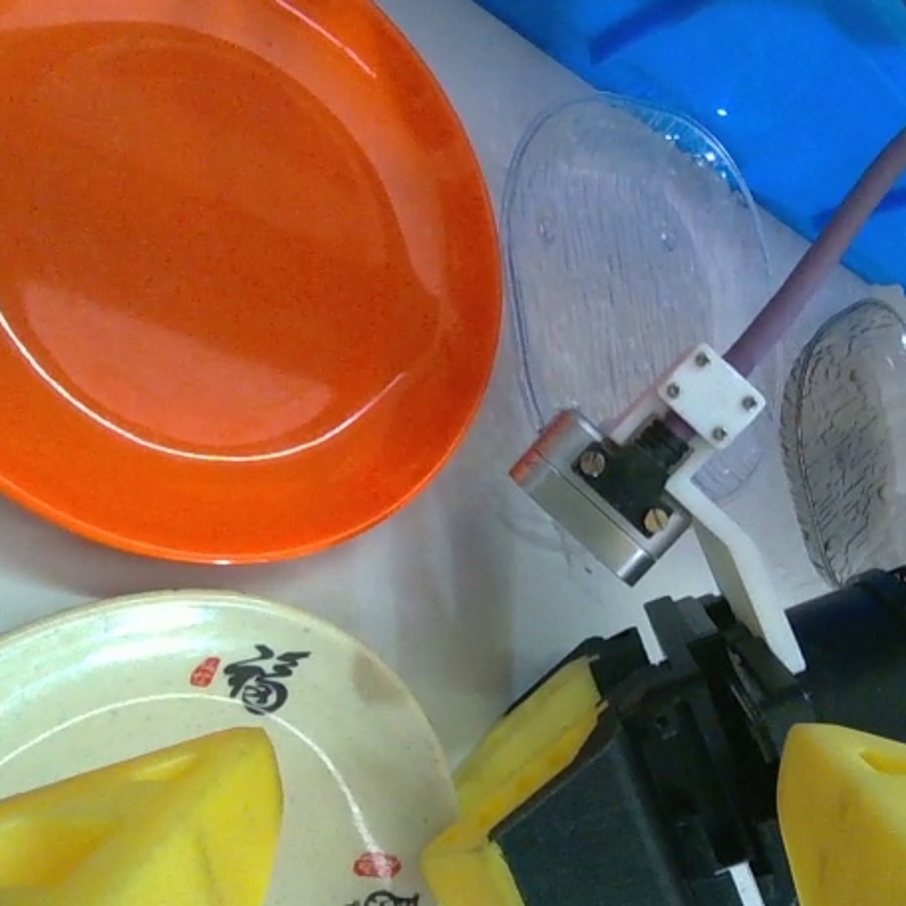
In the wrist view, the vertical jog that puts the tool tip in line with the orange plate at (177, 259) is 4.0 centimetres up.
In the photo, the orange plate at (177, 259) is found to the left of the gripper.
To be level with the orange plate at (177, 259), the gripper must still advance 11.1 centimetres.
